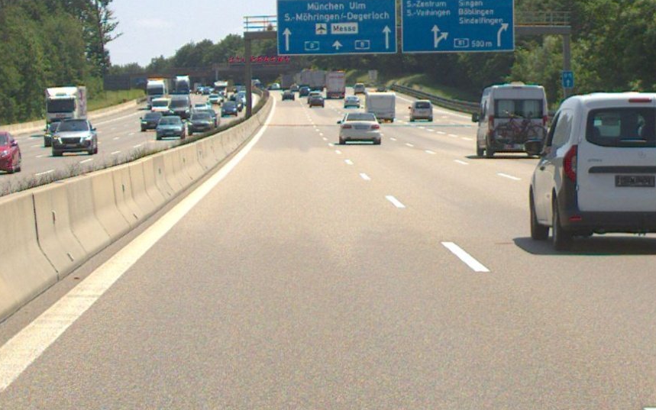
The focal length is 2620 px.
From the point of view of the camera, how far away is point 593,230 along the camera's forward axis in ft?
93.8

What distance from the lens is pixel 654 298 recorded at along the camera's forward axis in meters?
22.1

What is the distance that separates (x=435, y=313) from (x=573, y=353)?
10.6 ft

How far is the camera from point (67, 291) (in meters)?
22.1

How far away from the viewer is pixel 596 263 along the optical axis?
2704 cm

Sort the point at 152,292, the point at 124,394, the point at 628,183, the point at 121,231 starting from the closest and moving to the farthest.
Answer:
1. the point at 124,394
2. the point at 152,292
3. the point at 628,183
4. the point at 121,231

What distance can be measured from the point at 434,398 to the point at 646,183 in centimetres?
1396

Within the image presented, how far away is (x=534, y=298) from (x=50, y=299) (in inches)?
161

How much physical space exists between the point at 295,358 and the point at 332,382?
1531mm

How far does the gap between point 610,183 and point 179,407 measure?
1466cm

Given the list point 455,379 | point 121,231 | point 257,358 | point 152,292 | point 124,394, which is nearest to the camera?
point 124,394

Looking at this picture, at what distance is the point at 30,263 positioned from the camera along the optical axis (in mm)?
21051

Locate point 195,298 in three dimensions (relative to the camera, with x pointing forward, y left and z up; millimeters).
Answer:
(21457, 1091, -764)

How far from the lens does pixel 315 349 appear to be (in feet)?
56.5

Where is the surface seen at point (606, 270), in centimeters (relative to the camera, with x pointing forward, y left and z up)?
(2613, -278, -65)

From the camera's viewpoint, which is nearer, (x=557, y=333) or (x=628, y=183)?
(x=557, y=333)

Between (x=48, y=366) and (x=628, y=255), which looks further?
(x=628, y=255)

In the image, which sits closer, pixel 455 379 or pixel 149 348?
pixel 455 379

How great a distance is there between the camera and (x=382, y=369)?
52.1 ft

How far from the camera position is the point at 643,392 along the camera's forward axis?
579 inches

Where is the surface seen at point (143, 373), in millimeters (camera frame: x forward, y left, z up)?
(15324, 1076, -981)

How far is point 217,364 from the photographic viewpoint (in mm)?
16043

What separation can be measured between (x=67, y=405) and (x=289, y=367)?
8.10ft
